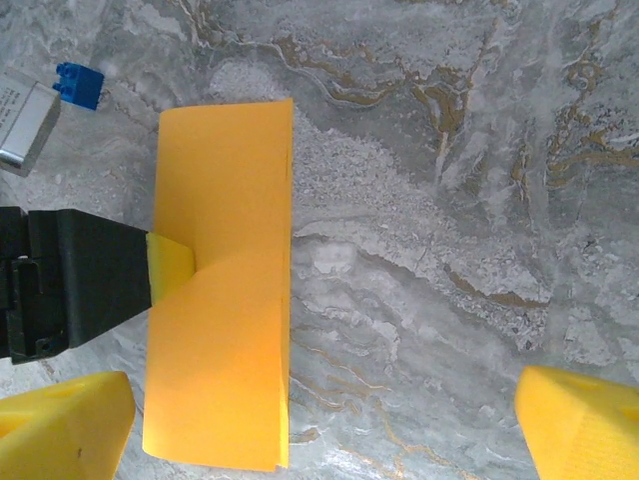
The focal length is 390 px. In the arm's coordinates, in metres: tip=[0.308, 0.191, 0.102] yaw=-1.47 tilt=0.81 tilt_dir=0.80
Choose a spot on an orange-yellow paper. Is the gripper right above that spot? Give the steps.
Orange-yellow paper: pixel (216, 395)
Spot straight below the gripper: (438, 346)
Error right in the image ≈ -0.128 m
Error up in the image ≈ -0.032 m
Image right, in the arm's axes = (cos(yaw), sin(yaw)) = (cos(-1.47), sin(-1.47)) = (0.101, -0.995)
Image up, in the arm's axes = (-sin(yaw), cos(yaw)) = (0.995, 0.101)
Move = error right × image right + error up × image up = -0.128 × (0.101, -0.995) + (-0.032) × (0.995, 0.101) = (-0.045, 0.124) m
New position = tip + move = (0.308, 0.191) + (-0.045, 0.124) = (0.263, 0.315) m
Distance to move = √((-0.045)² + 0.124²) = 0.132 m
Lined up (within 0.02 m)? 0.132 ≥ 0.02, so no
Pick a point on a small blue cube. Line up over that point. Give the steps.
Small blue cube: pixel (78, 85)
Spot straight below the gripper: (438, 346)
Error right in the image ≈ -0.273 m
Error up in the image ≈ 0.196 m
Image right, in the arm's axes = (cos(yaw), sin(yaw)) = (cos(-1.47), sin(-1.47)) = (0.101, -0.995)
Image up, in the arm's axes = (-sin(yaw), cos(yaw)) = (0.995, 0.101)
Move = error right × image right + error up × image up = -0.273 × (0.101, -0.995) + 0.196 × (0.995, 0.101) = (0.167, 0.291) m
New position = tip + move = (0.308, 0.191) + (0.167, 0.291) = (0.475, 0.482) m
Distance to move = √(0.167² + 0.291²) = 0.336 m
Lined up already (within 0.02 m)? 0.336 ≥ 0.02, so no
